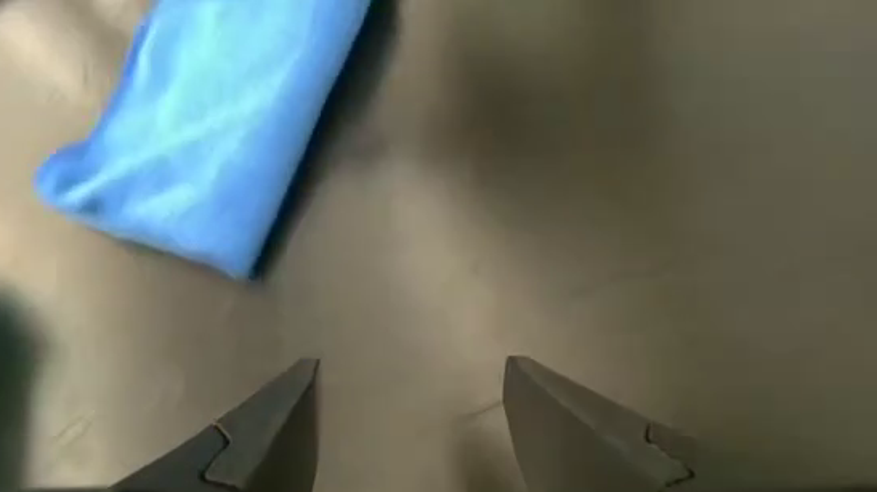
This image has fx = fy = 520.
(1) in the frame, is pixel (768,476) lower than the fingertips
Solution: Yes.
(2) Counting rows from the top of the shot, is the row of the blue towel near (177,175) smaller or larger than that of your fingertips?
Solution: The row number is smaller for the blue towel near (177,175).
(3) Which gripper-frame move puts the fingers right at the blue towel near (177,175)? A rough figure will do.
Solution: Head 9 centimetres to the left, 3 centimetres up and 13 centimetres forward.
